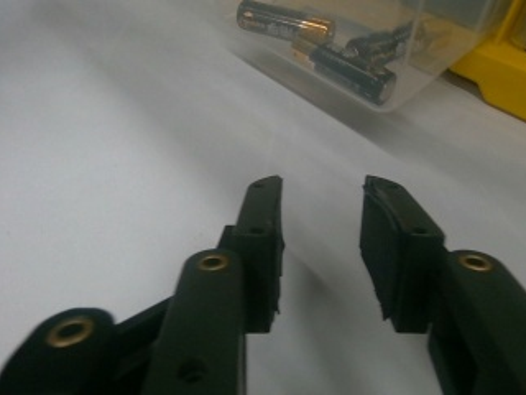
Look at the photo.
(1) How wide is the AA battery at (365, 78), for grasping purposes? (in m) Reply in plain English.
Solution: The span of the AA battery at (365, 78) from edge to edge is 0.012 m.
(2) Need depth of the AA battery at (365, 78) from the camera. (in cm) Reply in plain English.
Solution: From where the picture was taken, the AA battery at (365, 78) is about 14.1 cm away.
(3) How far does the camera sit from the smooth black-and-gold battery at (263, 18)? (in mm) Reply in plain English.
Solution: The camera sees the smooth black-and-gold battery at (263, 18) at a depth of 173 mm.
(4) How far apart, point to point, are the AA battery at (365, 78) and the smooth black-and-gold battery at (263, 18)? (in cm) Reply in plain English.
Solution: Going straight from the AA battery at (365, 78) to the smooth black-and-gold battery at (263, 18) covers 6.6 cm.
